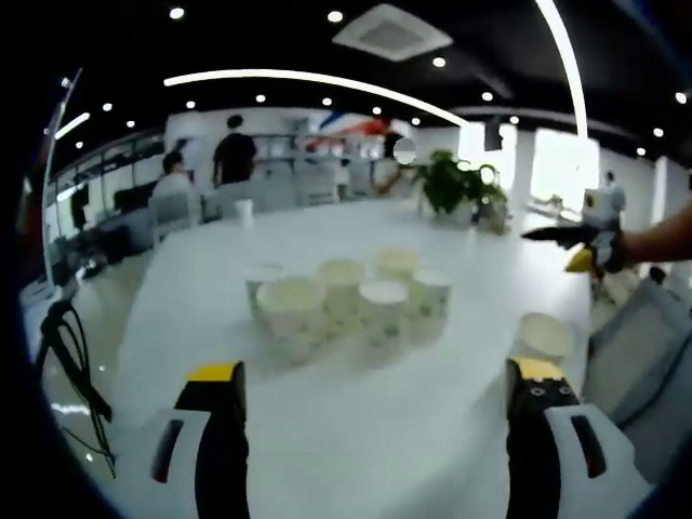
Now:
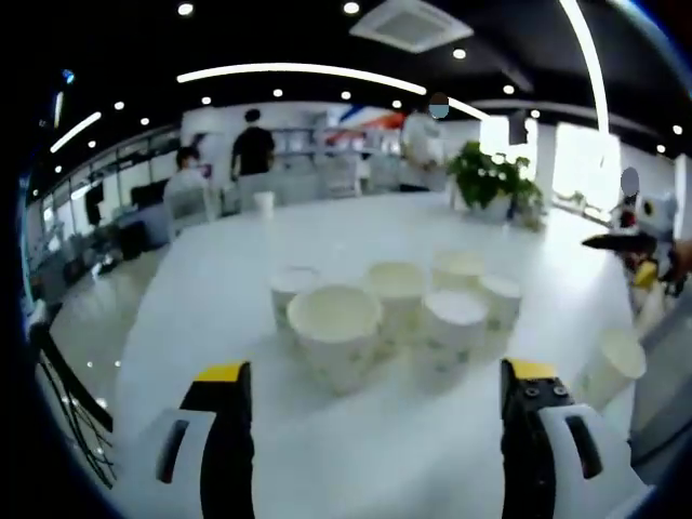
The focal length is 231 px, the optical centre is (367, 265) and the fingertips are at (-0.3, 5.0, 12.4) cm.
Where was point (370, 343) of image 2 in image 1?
[317, 319]
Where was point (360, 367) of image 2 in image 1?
[309, 337]
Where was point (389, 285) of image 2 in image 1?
[336, 277]
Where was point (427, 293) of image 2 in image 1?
[363, 282]
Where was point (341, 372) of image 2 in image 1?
[295, 342]
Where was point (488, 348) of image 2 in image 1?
[421, 331]
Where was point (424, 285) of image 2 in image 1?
[363, 277]
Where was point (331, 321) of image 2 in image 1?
[288, 300]
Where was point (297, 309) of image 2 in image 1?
[264, 293]
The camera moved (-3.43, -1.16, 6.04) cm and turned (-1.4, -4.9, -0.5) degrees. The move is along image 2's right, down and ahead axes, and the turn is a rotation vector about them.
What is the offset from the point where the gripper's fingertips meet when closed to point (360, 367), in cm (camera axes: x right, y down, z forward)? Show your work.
Match in image 1: (309, 337)
Lens distortion: small
Without the rotation = (309, 337) rotated by (1.4, 4.9, 0.5) degrees = (329, 329)
Disparity in y = 329 - 367 = -38 px
Pixels from centre = 329 - 265 = 64 px
Depth = (focal length * move down - pixels from centre * move ahead) / disparity = (231 * (-1.16) - 64 * 6.04) / (-38) = (-267.96 - 386.56) / (-38) = -654.52 / (-38) = 17.2 cm
Right of the camera ~ -0.6 cm
Down from the camera ~ 8.1 cm
Offset = (right, down, depth) - fingertips = (-0.6, 8.1, 17.2) - (-0.3, 5.0, 12.4) = (-0.3, 3.1, 4.8) cm
Would the fingertips close on that exact spot? no
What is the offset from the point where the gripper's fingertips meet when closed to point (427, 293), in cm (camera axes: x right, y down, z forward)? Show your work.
Match in image 1: (363, 282)
Lens distortion: small
Without the rotation = (363, 282) rotated by (1.4, 4.9, 0.5) degrees = (383, 276)
Disparity in x = 383 - 427 = -44 px
Pixels from centre = 383 - 367 = 16 px
Depth = (focal length * move right - pixels from centre * move ahead) / disparity = (231 * (-3.43) - 16 * 6.04) / (-44) = (-792.33 - 96.64) / (-44) = -888.97 / (-44) = 20.2 cm
Right of the camera ~ 5.4 cm
Down from the camera ~ 2.5 cm
Offset = (right, down, depth) - fingertips = (5.4, 2.5, 20.2) - (-0.3, 5.0, 12.4) = (5.7, -2.5, 7.8) cm
Would the fingertips close on that exact spot? no
